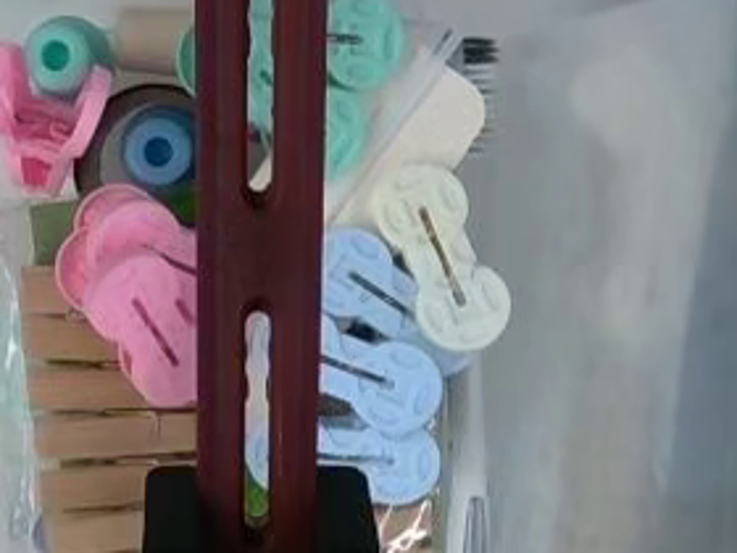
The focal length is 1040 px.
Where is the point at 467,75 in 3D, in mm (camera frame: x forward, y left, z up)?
(322, -28, 59)

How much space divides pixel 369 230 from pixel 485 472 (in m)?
0.098

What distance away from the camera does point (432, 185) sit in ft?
0.992

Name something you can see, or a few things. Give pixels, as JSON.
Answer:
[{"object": "handle", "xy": [261, 75]}]

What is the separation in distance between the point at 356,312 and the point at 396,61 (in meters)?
0.069

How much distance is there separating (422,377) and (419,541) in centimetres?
6.5

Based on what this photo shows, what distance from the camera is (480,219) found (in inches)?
12.92

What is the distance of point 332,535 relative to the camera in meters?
0.162

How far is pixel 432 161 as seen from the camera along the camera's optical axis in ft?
1.002

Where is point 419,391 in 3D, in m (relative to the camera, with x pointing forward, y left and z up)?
(0.307, -0.014, -0.034)

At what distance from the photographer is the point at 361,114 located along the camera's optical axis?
0.971 ft

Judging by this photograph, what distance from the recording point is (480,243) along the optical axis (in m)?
0.330

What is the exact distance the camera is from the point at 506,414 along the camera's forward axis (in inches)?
13.42

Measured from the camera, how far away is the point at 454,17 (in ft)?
1.026

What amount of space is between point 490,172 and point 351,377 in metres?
0.076
